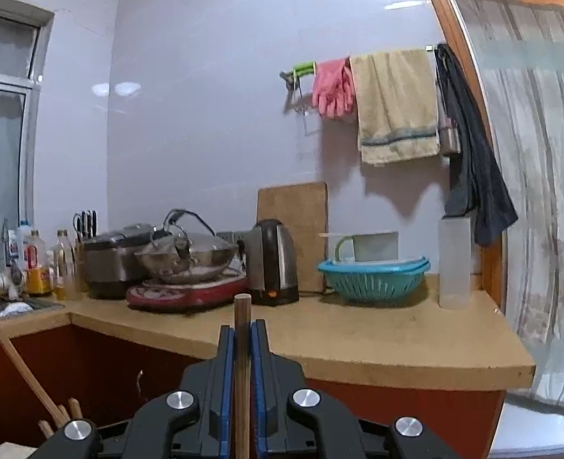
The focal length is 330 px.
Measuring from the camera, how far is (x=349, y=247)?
0.905 metres

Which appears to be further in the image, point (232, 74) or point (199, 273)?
point (232, 74)

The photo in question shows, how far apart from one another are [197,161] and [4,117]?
3.733 ft

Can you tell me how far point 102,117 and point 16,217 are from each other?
0.730 m

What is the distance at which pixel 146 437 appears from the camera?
59 mm

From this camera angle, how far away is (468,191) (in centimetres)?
79.1

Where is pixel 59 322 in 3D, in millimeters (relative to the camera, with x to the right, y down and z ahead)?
(-654, 271, 791)

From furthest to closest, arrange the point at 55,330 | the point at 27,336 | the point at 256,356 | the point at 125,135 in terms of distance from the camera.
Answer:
the point at 125,135
the point at 55,330
the point at 27,336
the point at 256,356

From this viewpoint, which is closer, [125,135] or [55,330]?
[55,330]

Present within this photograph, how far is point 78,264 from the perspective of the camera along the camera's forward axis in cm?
104.4

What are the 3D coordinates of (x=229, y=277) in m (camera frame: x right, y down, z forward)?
(-0.153, 0.139, 0.954)

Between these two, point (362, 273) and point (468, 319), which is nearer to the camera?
point (468, 319)

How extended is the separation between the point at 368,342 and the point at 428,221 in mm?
548

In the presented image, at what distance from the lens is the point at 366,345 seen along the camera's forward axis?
527 mm

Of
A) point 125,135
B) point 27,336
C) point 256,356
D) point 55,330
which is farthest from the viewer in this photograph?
point 125,135

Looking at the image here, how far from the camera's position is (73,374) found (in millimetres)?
805

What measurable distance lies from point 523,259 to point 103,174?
6.476 feet

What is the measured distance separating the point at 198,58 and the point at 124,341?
1.215m

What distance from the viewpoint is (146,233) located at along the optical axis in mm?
1079

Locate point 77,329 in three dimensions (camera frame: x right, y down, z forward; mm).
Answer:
(-612, 296, 827)

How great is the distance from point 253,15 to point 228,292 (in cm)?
112.7

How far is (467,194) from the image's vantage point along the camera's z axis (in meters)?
0.791

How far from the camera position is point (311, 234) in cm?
105.2
